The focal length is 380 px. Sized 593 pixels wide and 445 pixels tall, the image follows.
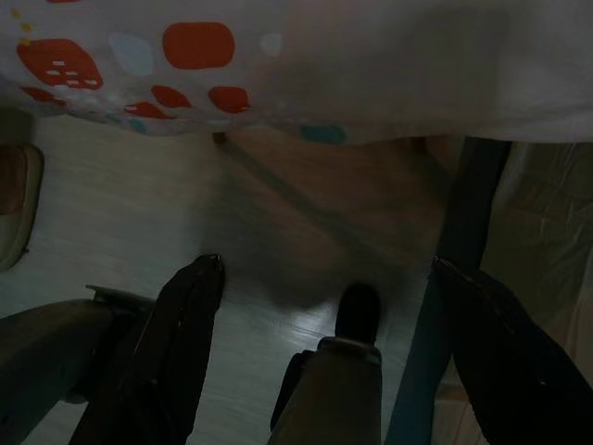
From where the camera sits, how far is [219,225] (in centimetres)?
68.9

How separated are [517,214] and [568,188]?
0.248ft

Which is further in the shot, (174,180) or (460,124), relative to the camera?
(174,180)

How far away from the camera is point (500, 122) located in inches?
8.18

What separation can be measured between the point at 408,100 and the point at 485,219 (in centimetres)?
28.0

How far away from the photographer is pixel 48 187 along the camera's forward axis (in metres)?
0.78

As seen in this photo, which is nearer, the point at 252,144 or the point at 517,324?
the point at 517,324

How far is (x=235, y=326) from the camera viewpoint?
0.68 meters

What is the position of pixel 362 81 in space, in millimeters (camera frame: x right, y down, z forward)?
(36, -74, 204)

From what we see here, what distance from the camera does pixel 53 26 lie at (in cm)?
21.7

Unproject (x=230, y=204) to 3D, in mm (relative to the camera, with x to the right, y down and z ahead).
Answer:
(-122, -25, 686)

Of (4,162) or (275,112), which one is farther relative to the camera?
(4,162)

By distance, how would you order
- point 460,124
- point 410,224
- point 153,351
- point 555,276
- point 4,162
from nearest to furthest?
point 153,351 < point 460,124 < point 555,276 < point 410,224 < point 4,162

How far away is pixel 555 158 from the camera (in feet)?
0.99

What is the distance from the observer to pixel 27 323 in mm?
293

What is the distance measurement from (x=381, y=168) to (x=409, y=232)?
0.12m

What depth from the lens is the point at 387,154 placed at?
638mm

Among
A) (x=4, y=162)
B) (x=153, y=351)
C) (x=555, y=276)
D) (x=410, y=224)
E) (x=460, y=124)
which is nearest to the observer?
(x=153, y=351)

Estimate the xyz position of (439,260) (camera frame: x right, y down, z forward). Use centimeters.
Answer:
(4.1, 1.2, 10.7)

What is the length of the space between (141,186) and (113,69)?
53.3cm

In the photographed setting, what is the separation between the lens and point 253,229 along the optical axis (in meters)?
0.68

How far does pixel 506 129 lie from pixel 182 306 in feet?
0.69

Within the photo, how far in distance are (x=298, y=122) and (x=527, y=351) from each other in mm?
198
